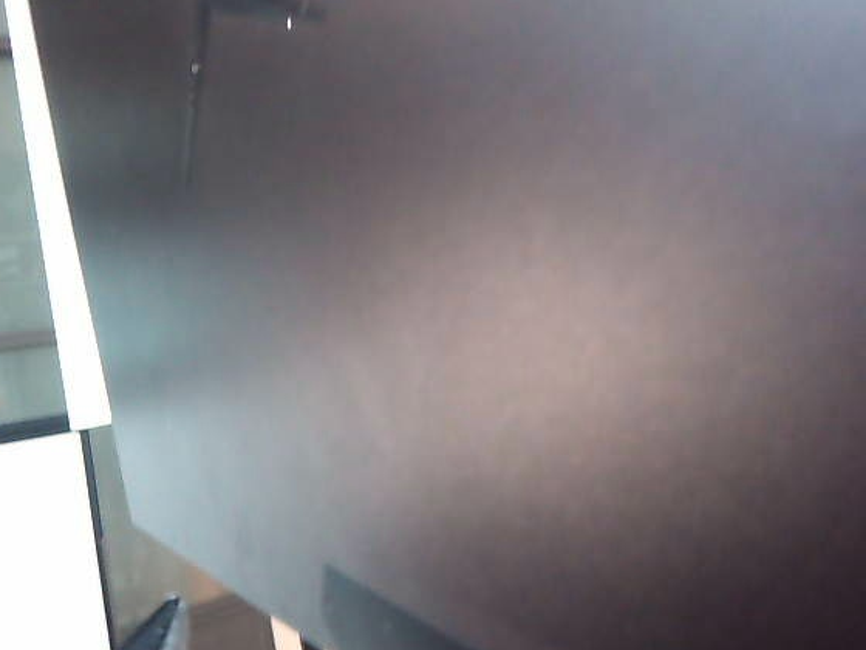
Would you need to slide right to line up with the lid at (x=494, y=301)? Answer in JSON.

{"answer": true}

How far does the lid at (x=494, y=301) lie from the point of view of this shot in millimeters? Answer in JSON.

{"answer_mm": 58}

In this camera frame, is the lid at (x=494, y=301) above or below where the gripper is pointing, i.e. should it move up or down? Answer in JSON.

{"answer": "up"}

